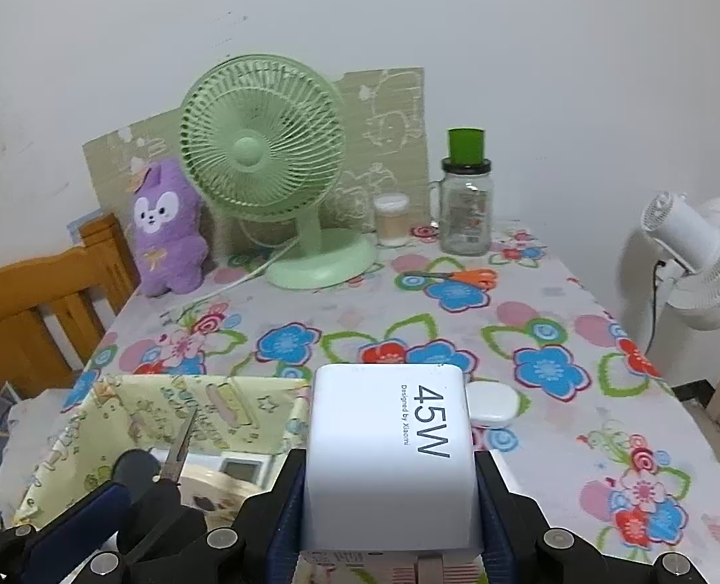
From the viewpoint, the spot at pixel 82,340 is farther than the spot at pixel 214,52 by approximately 19.0cm.
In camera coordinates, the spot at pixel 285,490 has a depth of 9.0cm.
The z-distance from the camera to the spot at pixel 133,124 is 58.1cm.
